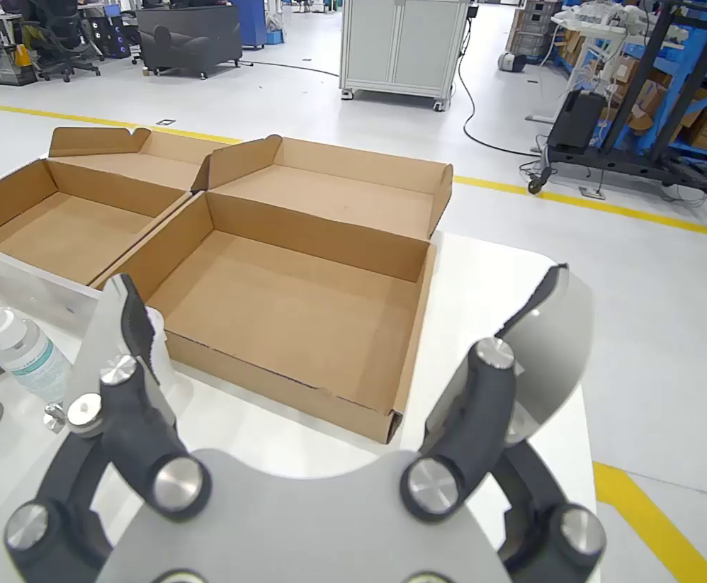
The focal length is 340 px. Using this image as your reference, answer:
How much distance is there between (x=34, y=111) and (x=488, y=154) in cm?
350.6

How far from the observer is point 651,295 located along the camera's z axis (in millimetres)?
1321

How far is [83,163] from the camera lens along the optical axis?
1.618 ft

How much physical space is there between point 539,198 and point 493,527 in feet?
5.95

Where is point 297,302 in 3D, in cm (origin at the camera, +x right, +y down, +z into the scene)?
(-7.3, 1.3, 41.6)

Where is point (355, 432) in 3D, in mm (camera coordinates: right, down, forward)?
(-1, 127, 320)

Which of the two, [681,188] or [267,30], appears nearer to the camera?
[681,188]

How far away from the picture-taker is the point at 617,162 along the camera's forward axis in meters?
1.77

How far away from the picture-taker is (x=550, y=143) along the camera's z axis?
5.841 ft

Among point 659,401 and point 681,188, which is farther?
point 681,188

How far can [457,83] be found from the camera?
3.13 m

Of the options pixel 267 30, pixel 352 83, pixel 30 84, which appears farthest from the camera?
pixel 267 30

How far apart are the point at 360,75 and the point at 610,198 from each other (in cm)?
188.5

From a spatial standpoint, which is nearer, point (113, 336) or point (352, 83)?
point (113, 336)

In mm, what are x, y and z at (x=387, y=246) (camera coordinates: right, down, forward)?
(38, -56, 430)

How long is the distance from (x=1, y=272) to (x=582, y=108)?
2207 millimetres

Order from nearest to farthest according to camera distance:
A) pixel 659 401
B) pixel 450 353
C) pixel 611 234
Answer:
pixel 450 353 < pixel 659 401 < pixel 611 234

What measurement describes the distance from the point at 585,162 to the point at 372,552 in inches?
87.31

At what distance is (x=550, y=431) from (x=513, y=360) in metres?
0.32

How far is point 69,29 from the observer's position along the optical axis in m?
2.80

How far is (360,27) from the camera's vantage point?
2215 millimetres

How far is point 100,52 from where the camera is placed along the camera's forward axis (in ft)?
11.33

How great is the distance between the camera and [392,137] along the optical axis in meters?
2.19
